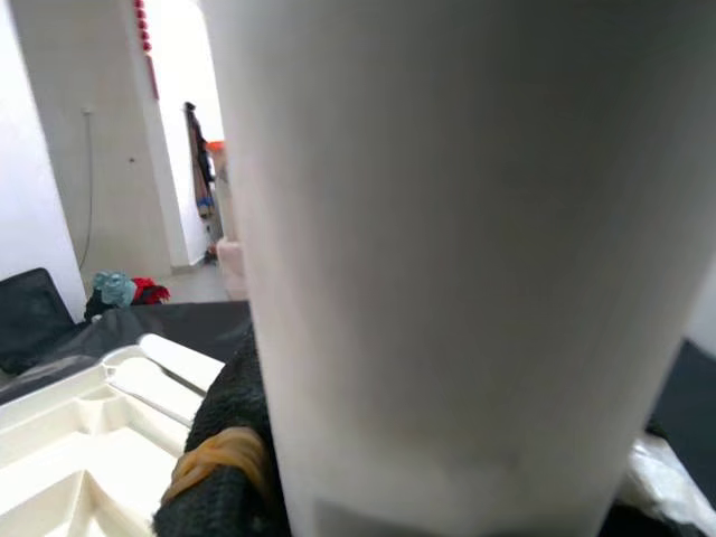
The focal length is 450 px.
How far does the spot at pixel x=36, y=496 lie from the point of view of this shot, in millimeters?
322 millimeters.

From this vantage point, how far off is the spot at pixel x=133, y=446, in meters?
0.404 meters.

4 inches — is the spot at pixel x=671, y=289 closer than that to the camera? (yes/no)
Yes.

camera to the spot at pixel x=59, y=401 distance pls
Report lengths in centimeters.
45.2 centimeters.

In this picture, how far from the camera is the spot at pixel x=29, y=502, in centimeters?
31.8 centimeters.

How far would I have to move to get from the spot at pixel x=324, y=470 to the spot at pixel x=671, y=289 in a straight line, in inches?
1.9 inches.

